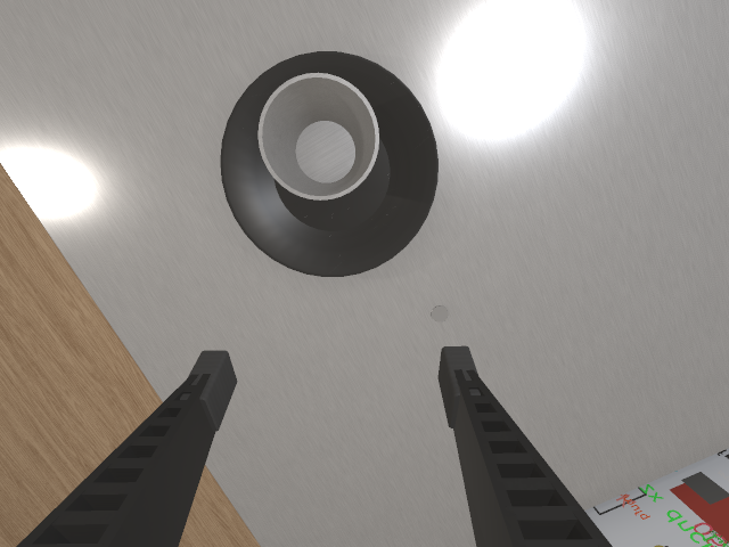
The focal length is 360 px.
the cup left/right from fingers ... left by 33 mm
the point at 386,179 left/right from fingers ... right by 31 mm
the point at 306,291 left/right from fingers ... left by 50 mm
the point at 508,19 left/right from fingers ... right by 142 mm
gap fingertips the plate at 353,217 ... 241 mm
